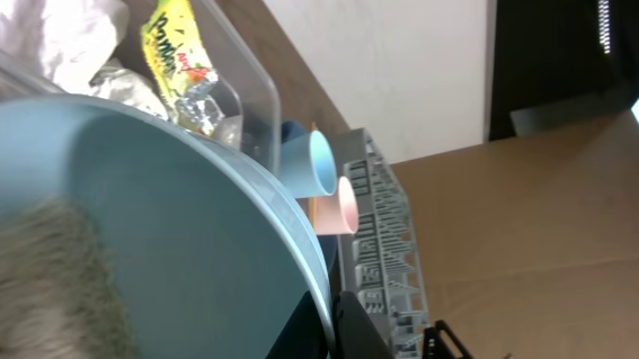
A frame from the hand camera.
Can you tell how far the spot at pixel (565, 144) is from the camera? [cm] approx. 110.6 cm
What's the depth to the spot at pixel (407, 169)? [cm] approx. 125.1 cm
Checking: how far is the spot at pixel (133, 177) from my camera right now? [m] approx. 0.114 m
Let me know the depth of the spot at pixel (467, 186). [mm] approx. 1164 mm
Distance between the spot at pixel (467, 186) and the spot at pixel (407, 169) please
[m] approx. 0.201 m
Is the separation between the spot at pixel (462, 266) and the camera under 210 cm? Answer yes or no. yes
